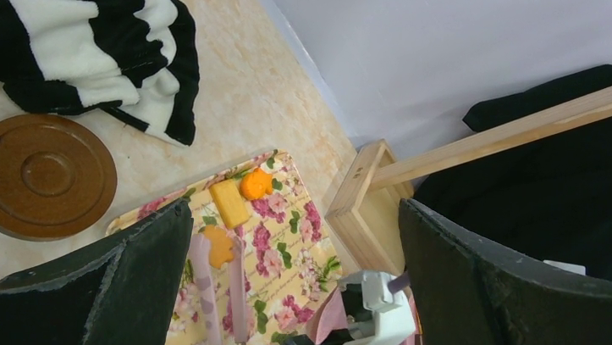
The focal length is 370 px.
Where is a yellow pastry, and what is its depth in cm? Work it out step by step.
Location: (230, 203)
Opposite edges: (221, 182), (238, 225)
Apparent size = √((238 − 221)² + (225 − 182)²) = 46 px
Physical size ≈ 5.5 cm
Depth = focal length × physical size ÷ apparent size = 370 × 5.5 ÷ 46 = 44.2 cm
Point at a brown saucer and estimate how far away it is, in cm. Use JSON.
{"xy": [38, 175], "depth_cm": 29.9}
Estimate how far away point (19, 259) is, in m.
0.28
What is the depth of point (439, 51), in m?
0.63
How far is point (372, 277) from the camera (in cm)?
23.2
